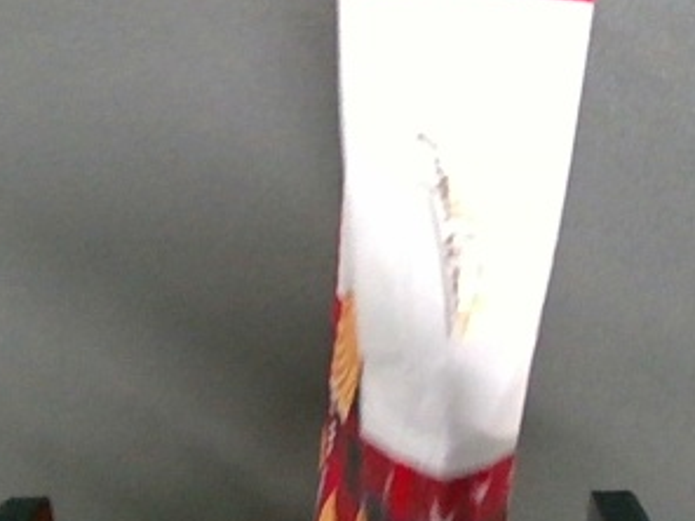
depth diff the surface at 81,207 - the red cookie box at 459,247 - 11.2 cm.
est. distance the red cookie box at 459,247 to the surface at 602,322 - 12.3 cm.
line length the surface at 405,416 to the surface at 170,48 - 13.8 cm.
